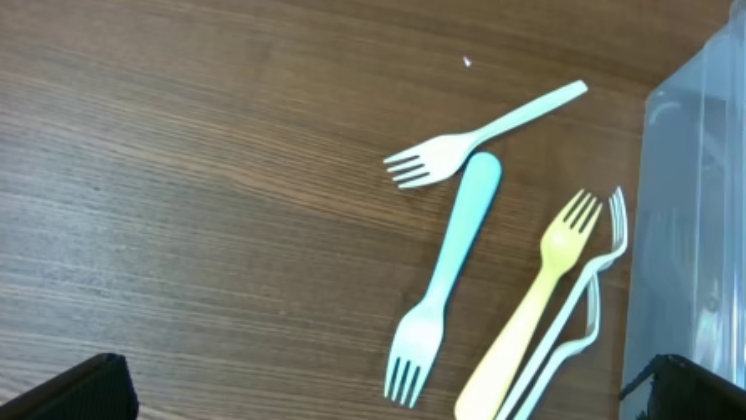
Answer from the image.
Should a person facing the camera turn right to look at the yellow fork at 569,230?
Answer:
no
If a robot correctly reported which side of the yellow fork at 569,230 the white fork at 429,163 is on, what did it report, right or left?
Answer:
left
